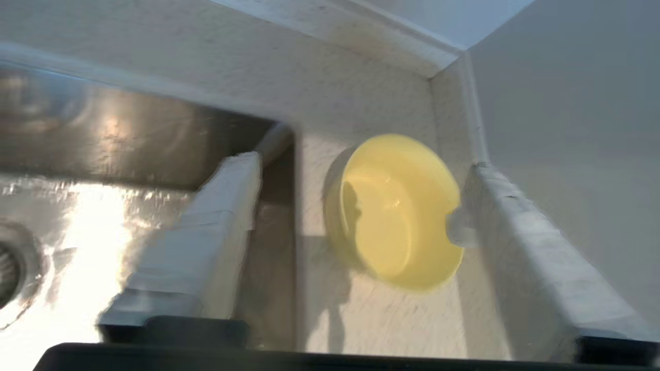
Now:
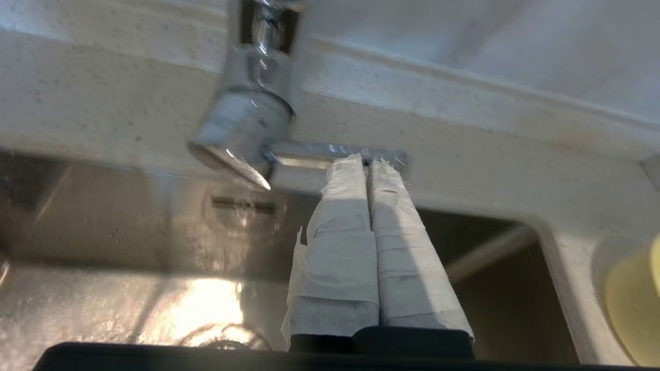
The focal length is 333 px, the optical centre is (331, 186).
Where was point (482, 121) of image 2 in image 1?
[253, 7]
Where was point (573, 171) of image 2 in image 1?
[351, 77]
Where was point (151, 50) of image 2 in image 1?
out of view
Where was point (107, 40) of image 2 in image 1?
out of view
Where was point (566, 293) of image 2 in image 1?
[298, 191]
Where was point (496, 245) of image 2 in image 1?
[266, 146]
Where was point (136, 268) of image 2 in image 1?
out of view
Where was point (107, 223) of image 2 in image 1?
out of view
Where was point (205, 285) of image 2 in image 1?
out of view
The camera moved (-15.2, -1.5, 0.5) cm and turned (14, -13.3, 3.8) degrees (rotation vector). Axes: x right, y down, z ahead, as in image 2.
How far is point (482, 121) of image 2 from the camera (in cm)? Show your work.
In image 1: (253, 7)
Lens distortion: small
Without the rotation = (253, 7) rotated by (-14, 13.3, -3.8) degrees = (328, 107)
Parallax in x = 328 - 482 = -154 px
Pixels from centre = 328 - 331 = -3 px
Depth = (focal length * move right - pixels from centre * move ahead) / parallax = (333 * (-15.2) - (-3) * 0.5) / (-154) = (-5061.6 - (-1.5)) / (-154) = -5060.1 / (-154) = 32.9 cm
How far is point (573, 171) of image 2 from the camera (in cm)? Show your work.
In image 1: (351, 77)
Lens distortion: small
Without the rotation = (351, 77) rotated by (-14, 13.3, -3.8) degrees = (424, 156)
Parallax in x = 424 - 573 = -149 px
Pixels from centre = 424 - 331 = 93 px
Depth = (focal length * move right - pixels from centre * move ahead) / parallax = (333 * (-15.2) - 93 * 0.5) / (-149) = (-5061.6 - 46.5) / (-149) = -5108.1 / (-149) = 34.3 cm
